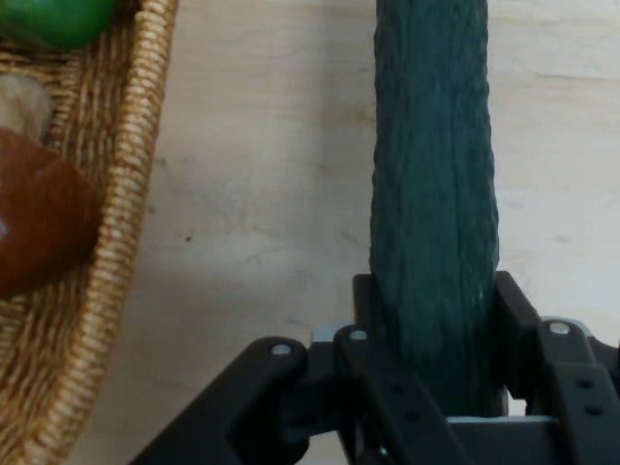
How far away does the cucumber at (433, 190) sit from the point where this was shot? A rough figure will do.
I'd say 7 inches.
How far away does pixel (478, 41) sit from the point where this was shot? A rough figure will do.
I'd say 8 inches.
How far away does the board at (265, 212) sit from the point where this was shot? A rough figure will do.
I'd say 10 inches.
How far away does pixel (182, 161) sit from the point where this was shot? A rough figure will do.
I'd say 10 inches.
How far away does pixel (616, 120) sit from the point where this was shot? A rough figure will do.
I'd say 11 inches.
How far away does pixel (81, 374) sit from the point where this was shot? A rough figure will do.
I'd say 7 inches.
